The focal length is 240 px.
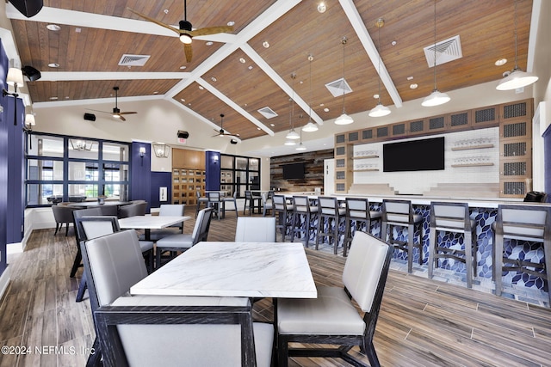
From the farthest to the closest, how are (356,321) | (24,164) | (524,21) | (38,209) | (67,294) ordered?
(38,209), (24,164), (524,21), (67,294), (356,321)

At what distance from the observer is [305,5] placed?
4.28 m

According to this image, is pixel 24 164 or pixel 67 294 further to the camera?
pixel 24 164

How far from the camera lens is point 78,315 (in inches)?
87.4

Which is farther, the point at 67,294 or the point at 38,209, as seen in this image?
the point at 38,209

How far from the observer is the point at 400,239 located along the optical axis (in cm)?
373

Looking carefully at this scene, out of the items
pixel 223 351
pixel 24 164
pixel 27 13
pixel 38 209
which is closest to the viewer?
pixel 223 351

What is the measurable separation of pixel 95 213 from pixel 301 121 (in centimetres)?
672

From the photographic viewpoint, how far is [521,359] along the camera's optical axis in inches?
64.5

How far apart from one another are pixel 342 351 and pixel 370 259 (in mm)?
693

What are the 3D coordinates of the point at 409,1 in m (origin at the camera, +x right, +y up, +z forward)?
(2.17, 2.96, 3.84)

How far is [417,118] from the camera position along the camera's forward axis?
6023 millimetres

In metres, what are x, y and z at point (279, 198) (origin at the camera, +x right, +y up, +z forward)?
(0.08, -0.33, 5.01)

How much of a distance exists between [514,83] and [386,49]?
273cm

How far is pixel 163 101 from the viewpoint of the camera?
9.34m

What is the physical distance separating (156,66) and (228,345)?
23.7ft

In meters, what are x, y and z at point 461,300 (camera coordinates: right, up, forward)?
(1.94, -1.22, 2.46)

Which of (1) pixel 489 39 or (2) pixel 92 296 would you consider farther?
(1) pixel 489 39

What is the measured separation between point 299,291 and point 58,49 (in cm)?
602

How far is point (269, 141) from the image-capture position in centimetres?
993

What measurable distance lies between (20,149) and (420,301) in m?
6.85

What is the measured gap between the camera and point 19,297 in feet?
8.25

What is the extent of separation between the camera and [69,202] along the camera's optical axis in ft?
21.8
